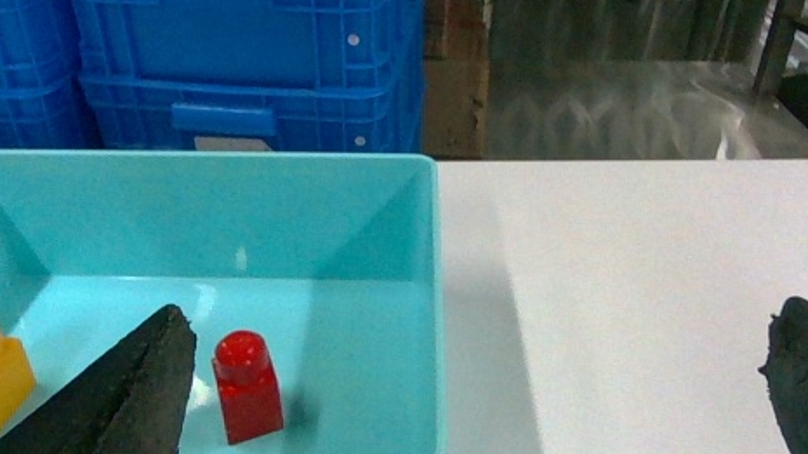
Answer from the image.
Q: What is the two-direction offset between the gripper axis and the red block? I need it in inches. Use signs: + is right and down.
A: [-3.8, 8.2]
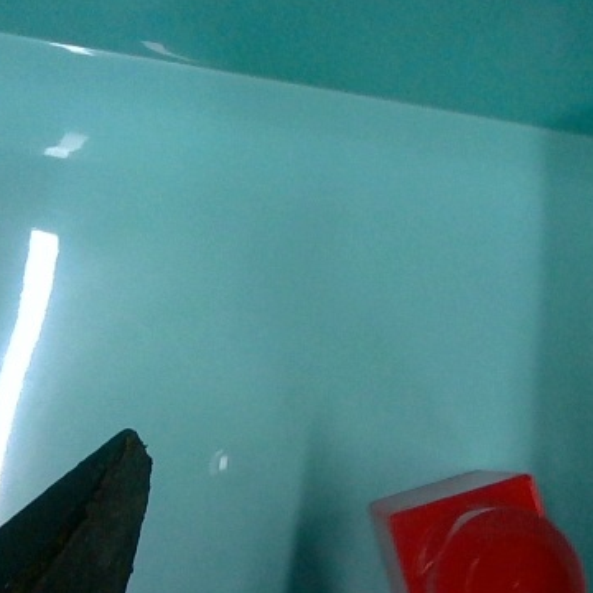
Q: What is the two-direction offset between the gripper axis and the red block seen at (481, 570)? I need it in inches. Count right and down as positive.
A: [0.5, 1.0]
